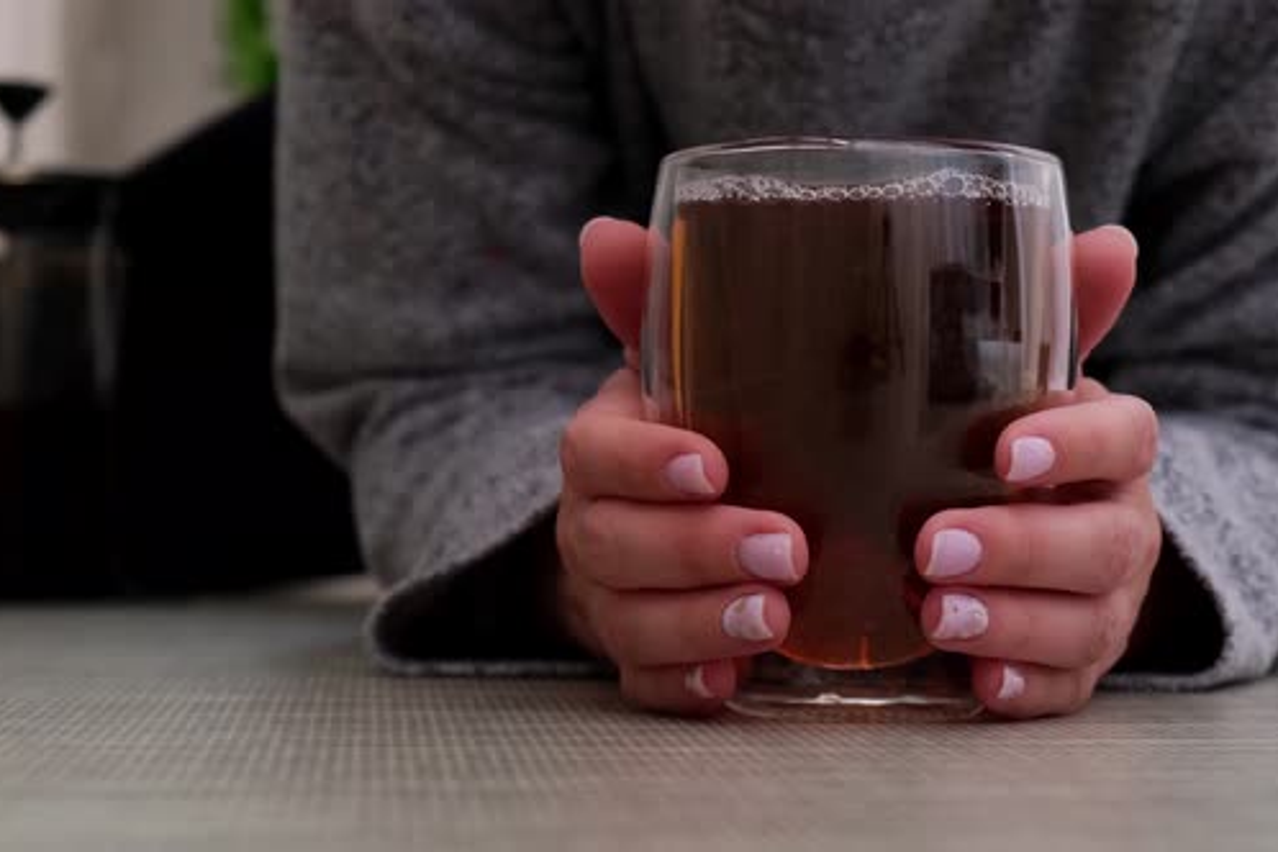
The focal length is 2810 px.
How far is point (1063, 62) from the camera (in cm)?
79.3
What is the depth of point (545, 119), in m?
0.836
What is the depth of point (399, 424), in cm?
82.2
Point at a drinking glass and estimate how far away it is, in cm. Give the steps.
Position in the image: (858, 370)
Edge pixels: (853, 704), (858, 139)
Size in pixels = √((858 - 853)² + (704 - 139)²) = 565 px
Actual size ≈ 12.3 cm
Distance from the camera = focal length · actual size / size in pixels = 2810 · 12.3 / 565 = 61.2 cm
